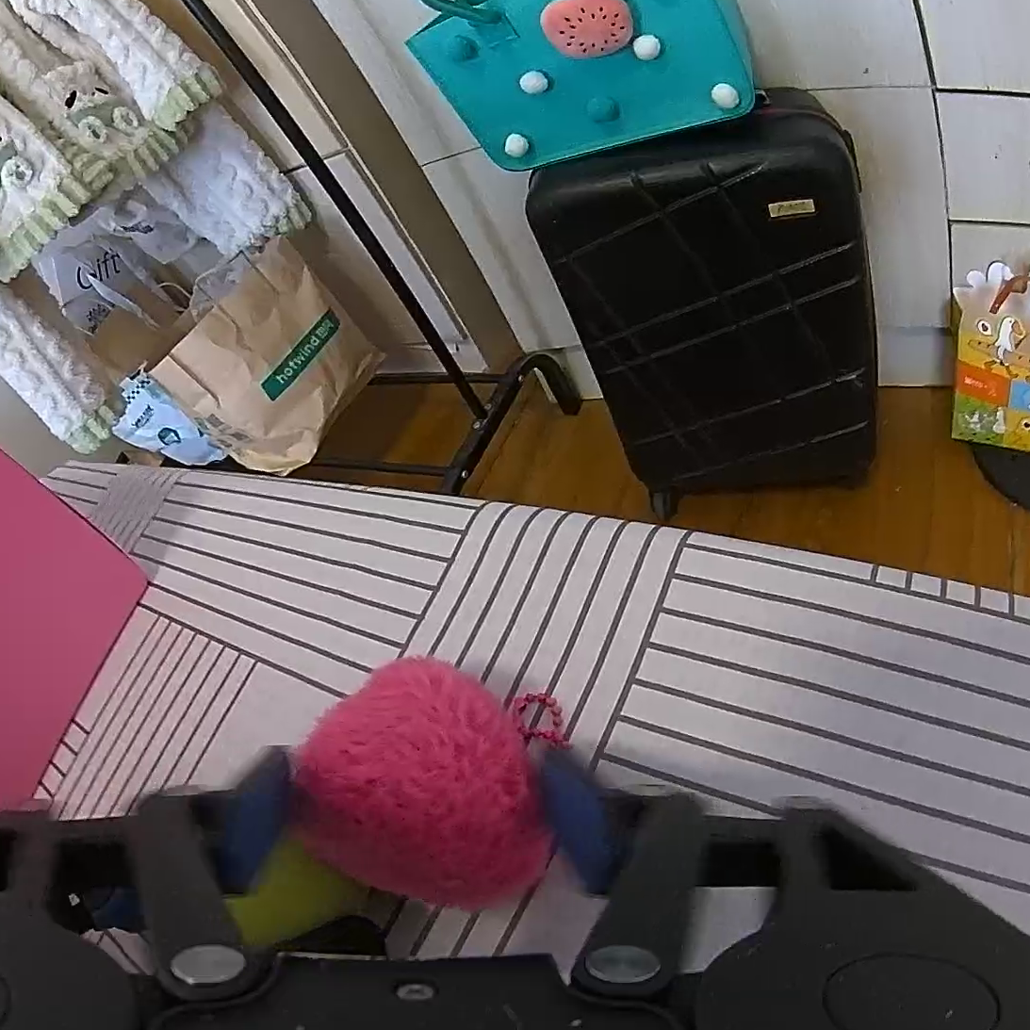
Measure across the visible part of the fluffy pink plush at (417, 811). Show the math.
True size ≈ 5.2 cm
Edges: (382, 667), (441, 904)
Apparent size = √((441 - 382)² + (904 - 667)²) = 244 px
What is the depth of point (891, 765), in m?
0.128
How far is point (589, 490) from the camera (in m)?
1.071
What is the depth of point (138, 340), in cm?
133.9
